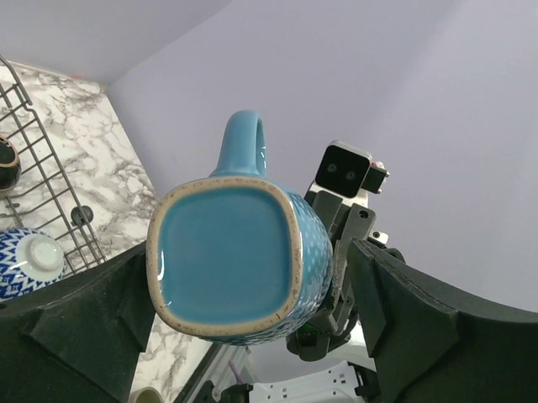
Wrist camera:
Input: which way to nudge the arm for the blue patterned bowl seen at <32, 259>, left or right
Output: left
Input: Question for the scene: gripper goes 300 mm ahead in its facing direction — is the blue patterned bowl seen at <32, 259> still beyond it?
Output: No.
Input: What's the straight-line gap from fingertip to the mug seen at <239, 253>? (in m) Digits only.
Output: 0.046
